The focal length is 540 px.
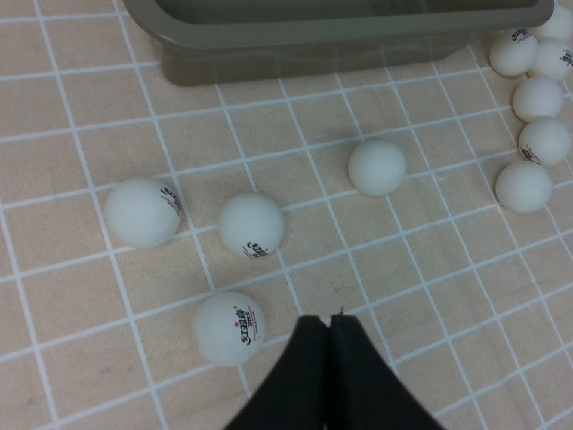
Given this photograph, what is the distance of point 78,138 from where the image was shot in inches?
13.19

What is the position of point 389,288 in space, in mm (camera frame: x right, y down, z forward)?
(71, 51, 370)

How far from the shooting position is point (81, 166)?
1.081 feet

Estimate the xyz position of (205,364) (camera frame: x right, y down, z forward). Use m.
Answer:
(-0.046, 0.085, 0.312)

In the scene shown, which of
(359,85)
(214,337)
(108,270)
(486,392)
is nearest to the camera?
(214,337)

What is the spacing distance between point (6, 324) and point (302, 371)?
248 millimetres

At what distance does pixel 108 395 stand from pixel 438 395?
8.11 inches

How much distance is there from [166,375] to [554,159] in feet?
1.165

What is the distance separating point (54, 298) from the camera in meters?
0.299

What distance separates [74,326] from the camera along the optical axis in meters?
0.297

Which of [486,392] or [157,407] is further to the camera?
[486,392]

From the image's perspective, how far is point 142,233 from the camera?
0.295 m

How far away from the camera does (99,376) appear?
29.2 centimetres

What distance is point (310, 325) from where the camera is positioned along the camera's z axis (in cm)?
10.8

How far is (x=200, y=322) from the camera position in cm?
29.0

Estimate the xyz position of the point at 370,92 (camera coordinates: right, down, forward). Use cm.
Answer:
(6.6, -9.7, 42.6)

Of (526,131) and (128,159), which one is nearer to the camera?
(128,159)

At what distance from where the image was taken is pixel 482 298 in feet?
1.290

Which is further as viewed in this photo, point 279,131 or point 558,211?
point 558,211

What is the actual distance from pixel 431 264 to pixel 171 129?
205mm

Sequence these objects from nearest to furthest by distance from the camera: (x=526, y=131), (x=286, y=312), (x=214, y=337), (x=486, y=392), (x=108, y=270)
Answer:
(x=214, y=337), (x=108, y=270), (x=286, y=312), (x=486, y=392), (x=526, y=131)

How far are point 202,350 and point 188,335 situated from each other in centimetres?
2.9

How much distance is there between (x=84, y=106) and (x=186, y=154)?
0.067m
